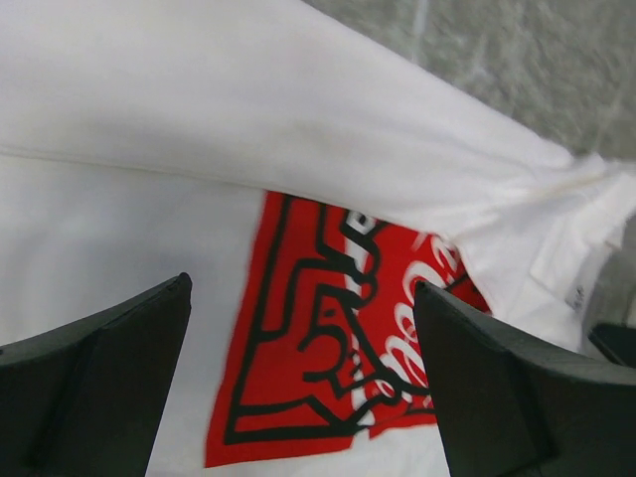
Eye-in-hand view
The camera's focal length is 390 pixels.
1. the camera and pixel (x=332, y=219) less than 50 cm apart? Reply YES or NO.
YES
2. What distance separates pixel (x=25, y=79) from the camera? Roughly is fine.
15 cm
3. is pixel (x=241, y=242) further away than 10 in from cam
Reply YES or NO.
NO
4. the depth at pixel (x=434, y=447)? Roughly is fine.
34 cm
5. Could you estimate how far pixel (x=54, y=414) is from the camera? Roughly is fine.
7 cm
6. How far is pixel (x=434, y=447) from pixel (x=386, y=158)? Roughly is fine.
26 cm
